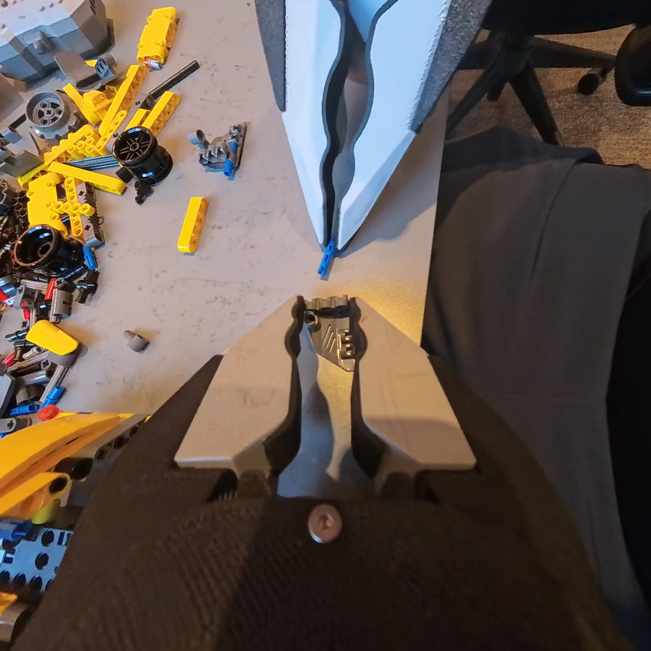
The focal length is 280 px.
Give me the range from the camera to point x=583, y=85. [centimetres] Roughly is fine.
91cm
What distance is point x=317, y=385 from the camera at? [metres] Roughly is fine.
0.15m
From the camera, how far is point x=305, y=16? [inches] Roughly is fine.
4in
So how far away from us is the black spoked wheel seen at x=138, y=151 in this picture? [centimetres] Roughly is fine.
19cm
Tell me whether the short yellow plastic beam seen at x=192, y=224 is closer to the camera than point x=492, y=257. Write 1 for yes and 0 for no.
1
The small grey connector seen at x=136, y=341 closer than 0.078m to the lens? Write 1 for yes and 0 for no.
0
